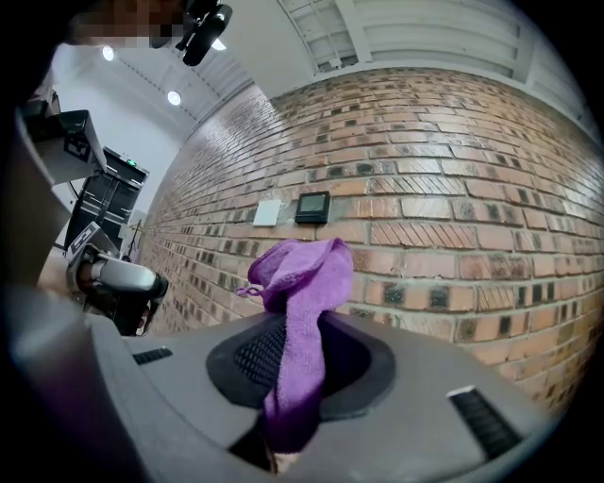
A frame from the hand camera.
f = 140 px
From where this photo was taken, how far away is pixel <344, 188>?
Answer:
355 millimeters
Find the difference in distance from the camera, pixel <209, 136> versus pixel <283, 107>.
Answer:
790 millimeters
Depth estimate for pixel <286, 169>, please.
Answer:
486 millimeters
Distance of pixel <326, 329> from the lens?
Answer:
87 millimeters
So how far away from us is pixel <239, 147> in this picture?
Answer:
768 millimeters
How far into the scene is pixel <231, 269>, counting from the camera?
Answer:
460 millimeters
